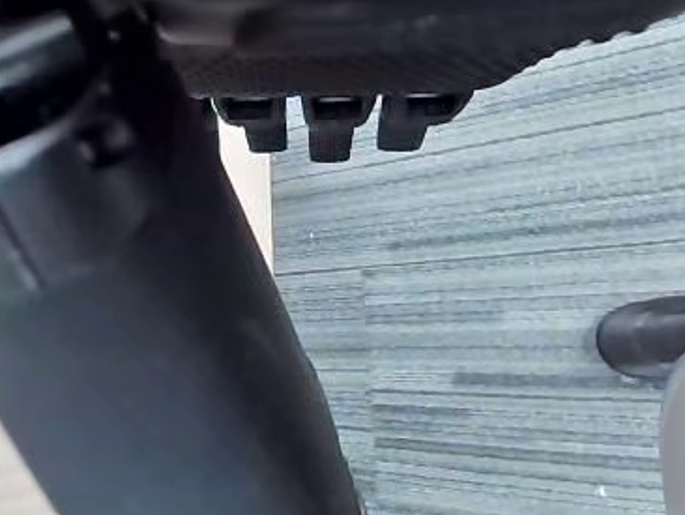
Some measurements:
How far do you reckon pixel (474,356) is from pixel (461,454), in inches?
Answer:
4.0 inches
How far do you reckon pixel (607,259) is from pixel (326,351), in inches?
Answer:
12.1 inches
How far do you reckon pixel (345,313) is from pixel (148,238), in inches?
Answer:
24.9 inches
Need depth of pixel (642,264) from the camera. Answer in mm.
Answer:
569 millimetres
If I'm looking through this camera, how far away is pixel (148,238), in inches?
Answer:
1.9 inches
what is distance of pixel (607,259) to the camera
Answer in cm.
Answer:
58.0 centimetres
